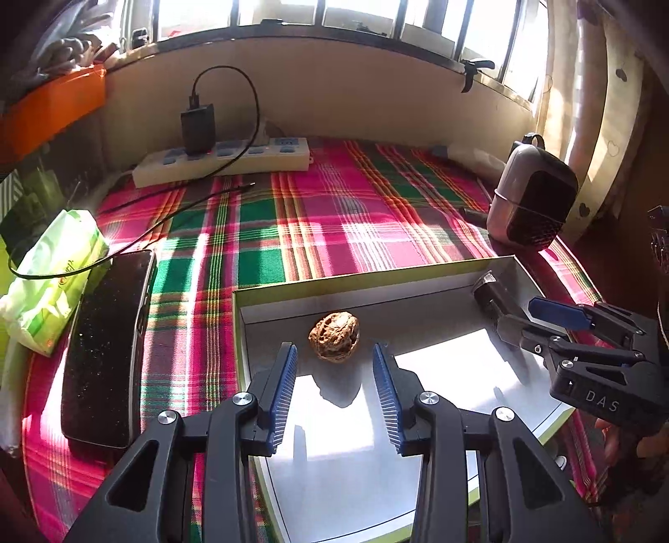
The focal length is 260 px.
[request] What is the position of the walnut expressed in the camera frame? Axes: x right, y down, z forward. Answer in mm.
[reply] (0, 29, 141)
